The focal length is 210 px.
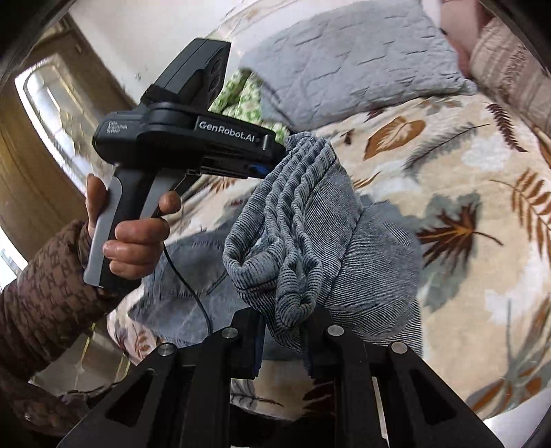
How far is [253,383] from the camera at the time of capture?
0.15 meters

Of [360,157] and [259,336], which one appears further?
[360,157]

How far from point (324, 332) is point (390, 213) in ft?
0.56

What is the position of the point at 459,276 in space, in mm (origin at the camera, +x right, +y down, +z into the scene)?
(149, 35, 126)

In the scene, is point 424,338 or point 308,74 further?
point 308,74

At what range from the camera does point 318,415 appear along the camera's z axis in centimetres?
11.1

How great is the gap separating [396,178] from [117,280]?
33.6 cm

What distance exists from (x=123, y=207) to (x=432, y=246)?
0.868ft

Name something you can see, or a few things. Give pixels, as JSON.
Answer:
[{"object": "pants", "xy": [310, 221]}]

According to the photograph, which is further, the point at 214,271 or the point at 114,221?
the point at 214,271

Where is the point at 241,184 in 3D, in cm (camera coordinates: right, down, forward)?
(-9.2, -12.3, 51.2)

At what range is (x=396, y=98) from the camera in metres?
0.39

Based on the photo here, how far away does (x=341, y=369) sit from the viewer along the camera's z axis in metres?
0.06

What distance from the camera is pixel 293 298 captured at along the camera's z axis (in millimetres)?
90

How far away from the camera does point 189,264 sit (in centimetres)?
28.5

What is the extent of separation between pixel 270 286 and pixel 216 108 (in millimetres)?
751

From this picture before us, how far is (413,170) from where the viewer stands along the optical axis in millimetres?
239

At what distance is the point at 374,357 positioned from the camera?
0.06m
